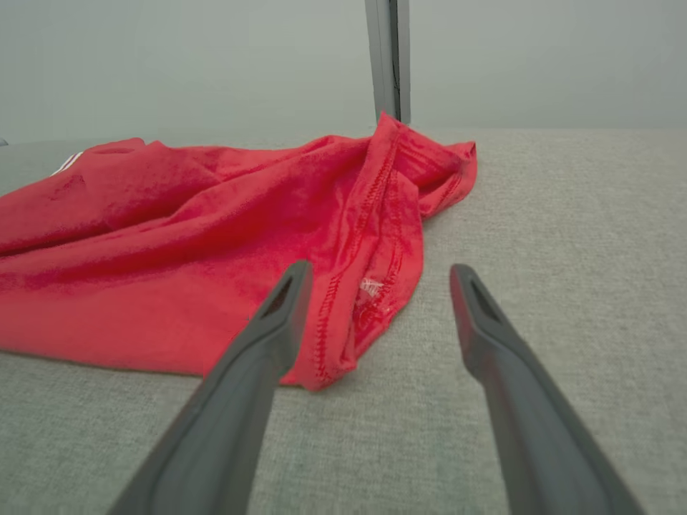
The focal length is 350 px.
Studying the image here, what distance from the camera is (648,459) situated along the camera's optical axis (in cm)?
10.8

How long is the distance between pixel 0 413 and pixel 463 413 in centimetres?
20.5

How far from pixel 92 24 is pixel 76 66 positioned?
4.35 inches

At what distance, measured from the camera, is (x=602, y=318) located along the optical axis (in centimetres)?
14.8

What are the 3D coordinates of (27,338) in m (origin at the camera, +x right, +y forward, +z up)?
(-0.159, 0.188, -0.041)

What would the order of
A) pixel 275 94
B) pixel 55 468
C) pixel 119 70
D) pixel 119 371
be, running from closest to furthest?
pixel 55 468, pixel 119 371, pixel 275 94, pixel 119 70

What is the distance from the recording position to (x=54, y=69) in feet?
2.445

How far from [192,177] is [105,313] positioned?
8.7 cm

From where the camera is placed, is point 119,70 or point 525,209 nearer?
point 525,209

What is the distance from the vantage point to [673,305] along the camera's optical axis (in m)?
0.147

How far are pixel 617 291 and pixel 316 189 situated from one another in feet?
0.541

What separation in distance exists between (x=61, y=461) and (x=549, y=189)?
297mm

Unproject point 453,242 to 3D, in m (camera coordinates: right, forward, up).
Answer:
(0.064, 0.198, 0.009)

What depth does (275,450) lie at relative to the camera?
0.441 ft

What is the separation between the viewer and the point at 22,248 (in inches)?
9.05

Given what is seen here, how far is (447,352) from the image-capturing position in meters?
0.149

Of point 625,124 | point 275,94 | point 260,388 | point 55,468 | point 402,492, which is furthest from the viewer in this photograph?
point 275,94

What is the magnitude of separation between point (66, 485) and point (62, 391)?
0.146ft

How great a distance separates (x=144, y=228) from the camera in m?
0.217

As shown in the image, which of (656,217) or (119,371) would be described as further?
(656,217)

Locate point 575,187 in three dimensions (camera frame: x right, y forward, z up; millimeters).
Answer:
(163, 226, 49)

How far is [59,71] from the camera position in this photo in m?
0.746

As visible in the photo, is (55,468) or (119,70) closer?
(55,468)
